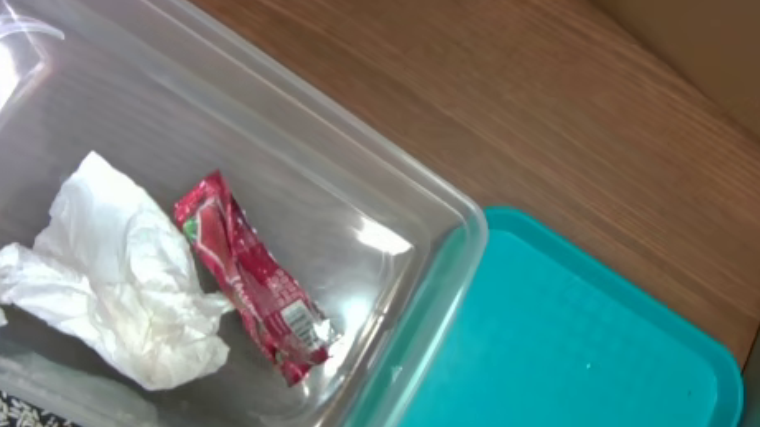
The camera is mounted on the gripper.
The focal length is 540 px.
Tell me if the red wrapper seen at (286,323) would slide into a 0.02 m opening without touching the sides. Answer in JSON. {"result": false}
